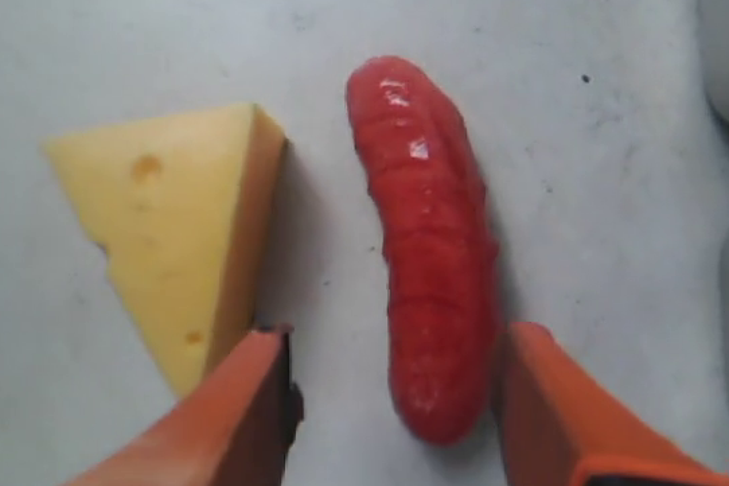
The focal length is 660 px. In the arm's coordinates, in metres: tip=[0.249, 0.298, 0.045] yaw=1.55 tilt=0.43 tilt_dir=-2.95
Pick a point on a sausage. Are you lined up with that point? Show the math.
Sausage: at (423, 265)
Going straight down, the gripper lands at: (407, 345)
Offset right in the picture ≈ 0.004 m
Offset up in the picture ≈ 0.018 m
Picture right, in the arm's axes = (cos(yaw), sin(yaw)) = (cos(1.55), sin(1.55)) = (0.021, 1.000)
Picture up, in the arm's axes = (-sin(yaw), cos(yaw)) = (-1.000, 0.021)
Move = offset right × picture right + offset up × picture up = 0.004 × (0.021, 1.000) + 0.018 × (-1.000, 0.021) = (-0.018, 0.004) m
Goal = tip + move = (0.249, 0.298) + (-0.018, 0.004) = (0.231, 0.302) m
Distance to move = √((-0.018)² + 0.004²) = 0.018 m
Lined up (within 0.02 m)? 0.018 < 0.02, so yes
